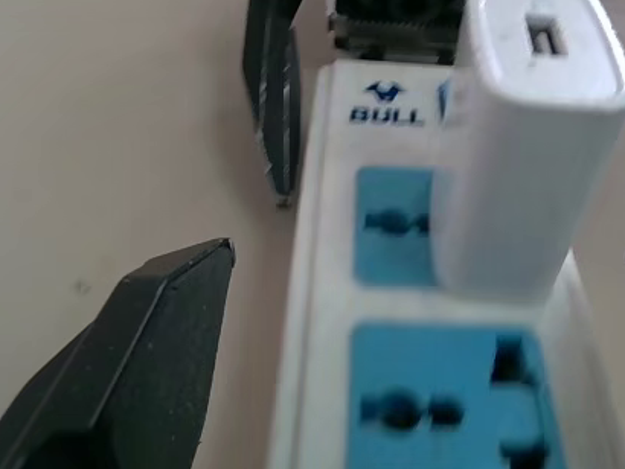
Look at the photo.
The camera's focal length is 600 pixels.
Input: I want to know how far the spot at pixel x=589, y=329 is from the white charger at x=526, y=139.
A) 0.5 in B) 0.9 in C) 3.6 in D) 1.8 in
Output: D)
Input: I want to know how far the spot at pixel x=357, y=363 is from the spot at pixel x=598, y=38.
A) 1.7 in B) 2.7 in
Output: B)
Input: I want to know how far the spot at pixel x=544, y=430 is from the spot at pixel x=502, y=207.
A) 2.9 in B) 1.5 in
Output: B)
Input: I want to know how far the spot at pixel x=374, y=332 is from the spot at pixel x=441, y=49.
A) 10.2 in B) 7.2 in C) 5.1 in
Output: C)
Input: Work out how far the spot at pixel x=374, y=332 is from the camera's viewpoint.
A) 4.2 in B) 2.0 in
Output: A)
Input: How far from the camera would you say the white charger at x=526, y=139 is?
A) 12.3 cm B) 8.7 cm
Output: B)
